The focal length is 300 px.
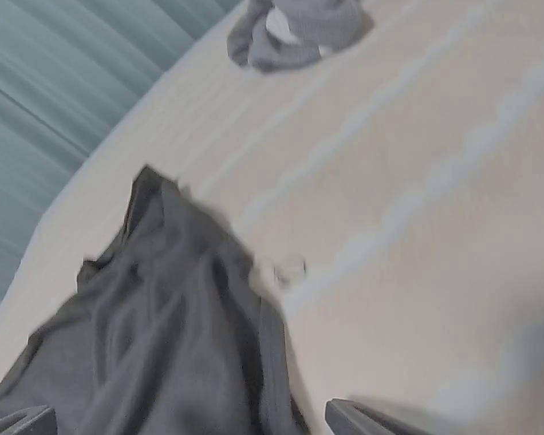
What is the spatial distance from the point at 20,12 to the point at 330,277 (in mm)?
1643

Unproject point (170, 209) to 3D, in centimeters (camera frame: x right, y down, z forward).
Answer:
(-7.3, -0.7, 20.9)

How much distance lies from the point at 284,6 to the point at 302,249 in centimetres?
25.4

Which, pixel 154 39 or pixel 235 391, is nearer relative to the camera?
pixel 235 391

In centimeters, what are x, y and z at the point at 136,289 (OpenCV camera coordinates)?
(-10.5, 5.6, 21.0)

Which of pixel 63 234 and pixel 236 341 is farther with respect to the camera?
pixel 63 234

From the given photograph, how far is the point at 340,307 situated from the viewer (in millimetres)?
125

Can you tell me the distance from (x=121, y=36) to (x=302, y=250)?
1.450m

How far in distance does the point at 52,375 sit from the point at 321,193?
29.4cm

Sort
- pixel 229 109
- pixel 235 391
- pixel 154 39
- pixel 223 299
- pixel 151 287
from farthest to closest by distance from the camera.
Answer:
1. pixel 154 39
2. pixel 229 109
3. pixel 151 287
4. pixel 223 299
5. pixel 235 391

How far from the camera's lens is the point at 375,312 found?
11.5 cm

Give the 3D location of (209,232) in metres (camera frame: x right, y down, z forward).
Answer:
(-0.040, 0.009, 0.189)

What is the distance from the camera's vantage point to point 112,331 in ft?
0.630

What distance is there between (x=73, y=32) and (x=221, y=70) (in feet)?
3.671

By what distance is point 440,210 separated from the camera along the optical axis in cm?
12.7

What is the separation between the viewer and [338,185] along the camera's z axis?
0.170m

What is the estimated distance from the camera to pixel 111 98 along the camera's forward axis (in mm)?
1263

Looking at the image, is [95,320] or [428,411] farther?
[95,320]

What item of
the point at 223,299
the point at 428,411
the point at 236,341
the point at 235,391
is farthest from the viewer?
the point at 223,299

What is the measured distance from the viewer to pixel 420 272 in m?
0.115

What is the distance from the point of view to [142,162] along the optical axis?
1.465ft

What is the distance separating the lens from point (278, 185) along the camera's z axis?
20.0 centimetres

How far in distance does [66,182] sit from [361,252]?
172.9cm
